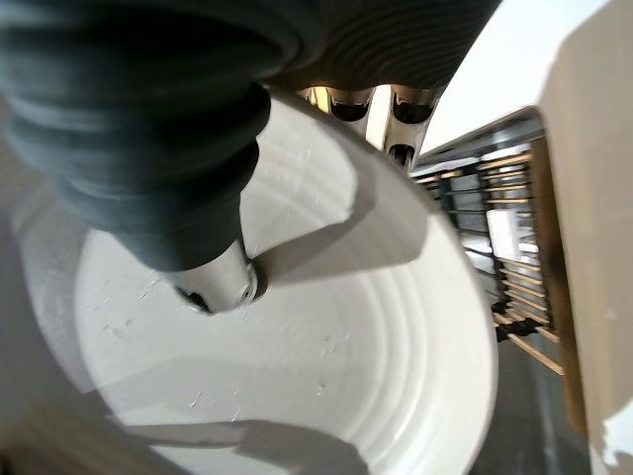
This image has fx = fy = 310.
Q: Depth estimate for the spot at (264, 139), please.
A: 11.0 centimeters
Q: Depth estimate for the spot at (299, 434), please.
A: 14.6 centimeters
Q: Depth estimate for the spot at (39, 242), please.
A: 14.1 centimeters
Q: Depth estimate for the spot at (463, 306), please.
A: 11.3 centimeters
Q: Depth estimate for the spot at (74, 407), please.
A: 14.7 centimeters
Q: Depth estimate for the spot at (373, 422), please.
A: 14.0 centimeters
